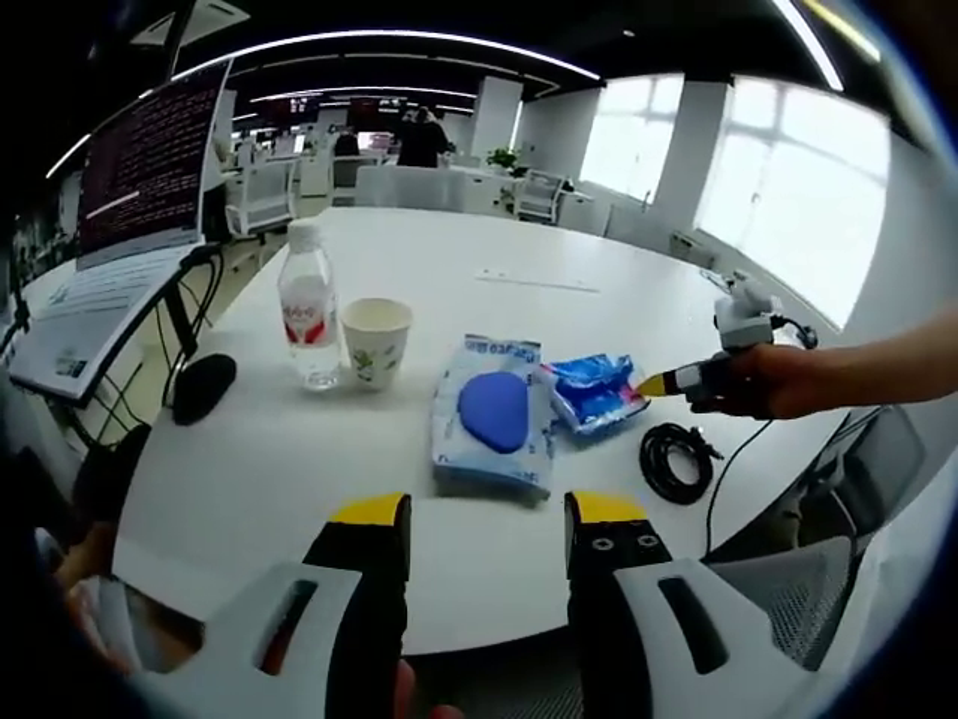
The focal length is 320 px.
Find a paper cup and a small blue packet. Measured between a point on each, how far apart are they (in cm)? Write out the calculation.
Paper cup: pixel (377, 363), depth ~ 29.8 cm
Small blue packet: pixel (593, 397), depth ~ 34.0 cm
Gap across the image ~ 23.0 cm
Depth gap = 34.0 - 29.8 = 4.2 cm
Distance = sqrt(gap across the image**2 + depth gap**2) = sqrt(23.0**2 + 4.2**2) = 23.4 cm
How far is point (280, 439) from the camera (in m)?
0.246
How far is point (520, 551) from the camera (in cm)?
21.5
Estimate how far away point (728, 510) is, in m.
0.259
